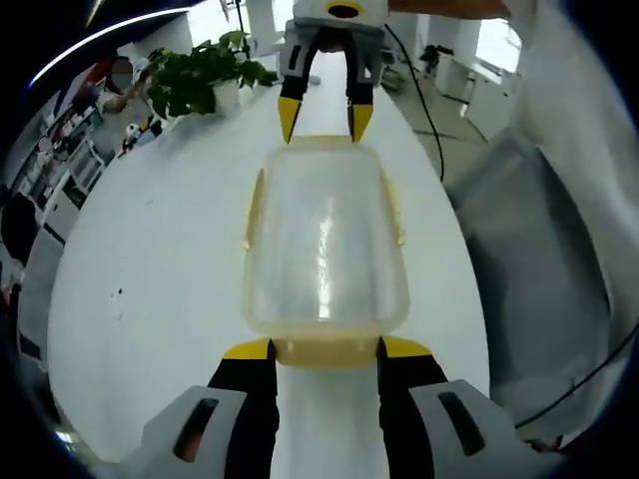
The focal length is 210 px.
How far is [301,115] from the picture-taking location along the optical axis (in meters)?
0.47

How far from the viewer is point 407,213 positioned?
0.30 m

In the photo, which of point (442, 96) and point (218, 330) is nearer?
point (218, 330)

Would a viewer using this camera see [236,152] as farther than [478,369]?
Yes

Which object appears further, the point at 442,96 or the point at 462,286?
the point at 442,96

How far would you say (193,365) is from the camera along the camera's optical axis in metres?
0.20

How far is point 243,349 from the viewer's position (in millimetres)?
87

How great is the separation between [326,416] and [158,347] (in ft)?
0.80

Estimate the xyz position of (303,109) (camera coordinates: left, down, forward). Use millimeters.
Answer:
(60, -355, 495)

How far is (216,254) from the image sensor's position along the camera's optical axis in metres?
0.28

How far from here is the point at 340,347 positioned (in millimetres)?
108

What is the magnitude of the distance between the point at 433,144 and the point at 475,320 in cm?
196.9

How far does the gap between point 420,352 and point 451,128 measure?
8.830 ft

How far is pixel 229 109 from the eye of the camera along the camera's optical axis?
1.574 feet

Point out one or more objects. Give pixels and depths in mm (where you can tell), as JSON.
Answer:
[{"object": "clear plastic food container", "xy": [325, 239]}, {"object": "potted plant", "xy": [195, 80], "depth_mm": 348}, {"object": "long-side latches", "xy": [254, 207]}]

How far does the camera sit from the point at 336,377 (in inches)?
7.66

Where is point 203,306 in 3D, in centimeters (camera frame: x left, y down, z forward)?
(16.1, 8.9, 23.7)

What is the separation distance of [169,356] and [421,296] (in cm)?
34.8
